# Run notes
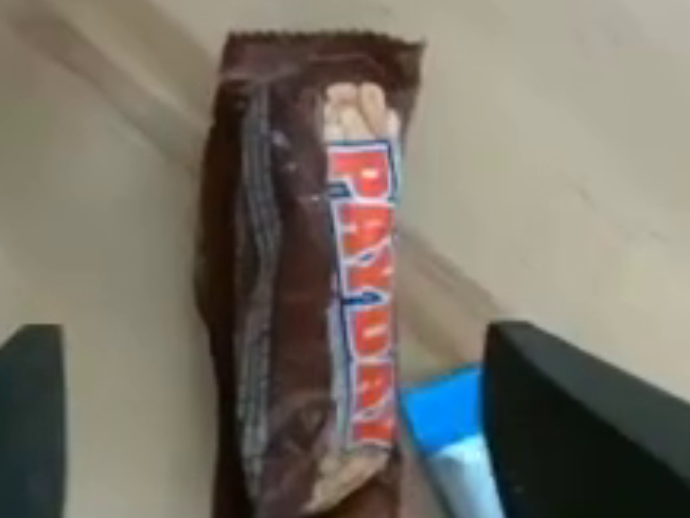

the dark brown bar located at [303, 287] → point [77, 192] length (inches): 2
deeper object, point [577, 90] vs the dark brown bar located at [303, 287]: point [577, 90]
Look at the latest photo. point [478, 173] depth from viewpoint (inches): 8
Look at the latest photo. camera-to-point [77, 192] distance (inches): 8
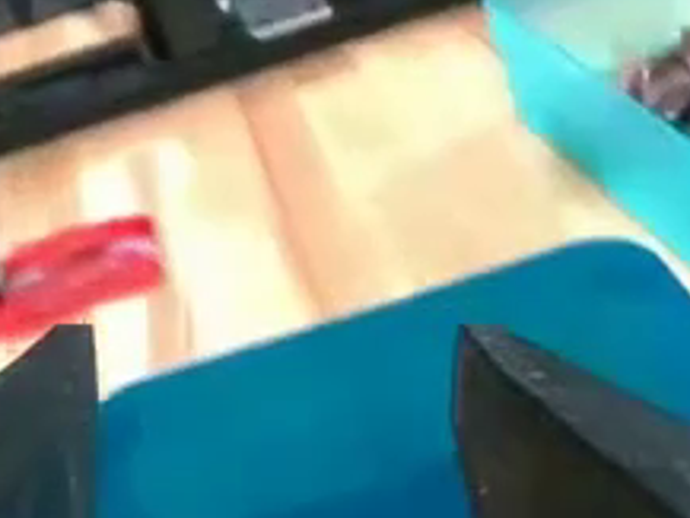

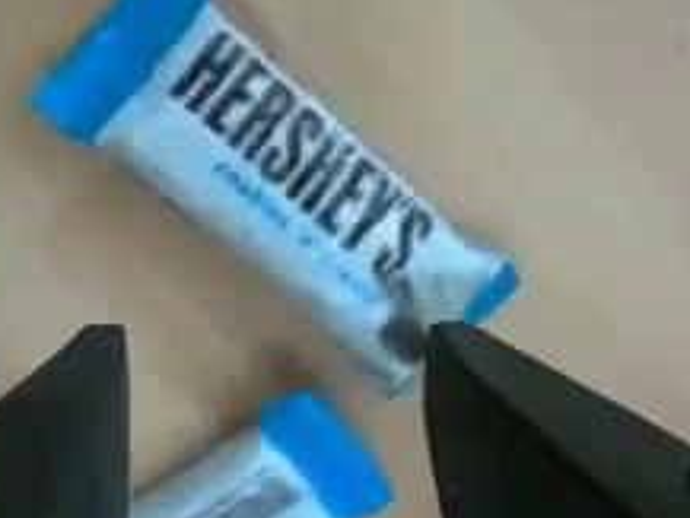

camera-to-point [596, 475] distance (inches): 3
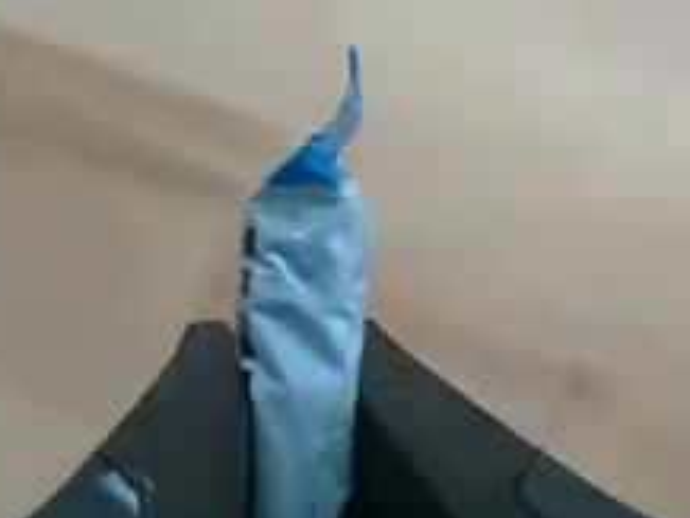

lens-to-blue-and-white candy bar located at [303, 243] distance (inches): 4
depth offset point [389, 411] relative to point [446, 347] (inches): -4
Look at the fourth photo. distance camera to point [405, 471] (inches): 3
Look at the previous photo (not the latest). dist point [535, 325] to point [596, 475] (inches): 5
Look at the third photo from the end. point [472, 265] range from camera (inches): 18
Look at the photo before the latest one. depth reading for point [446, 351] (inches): 4
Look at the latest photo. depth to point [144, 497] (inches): 3
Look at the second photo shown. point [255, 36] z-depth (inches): 24
